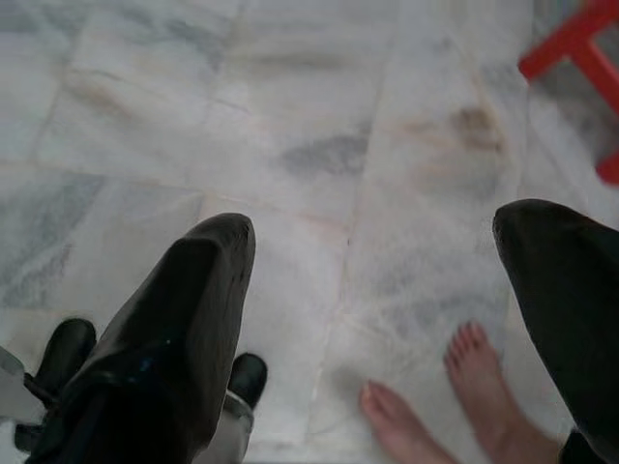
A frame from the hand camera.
The point at 304,88 sits 802 mm from the camera.
The point at 304,88 and the point at 532,169 sit about 507 mm from each other.
Looking through the camera, the point at 562,117 is about 861 mm away.
The 3D distance between the point at 559,369 and the point at 386,102 comes to 800 mm.
Of the point at 559,369 and the point at 532,169, the shallower in depth is the point at 559,369.
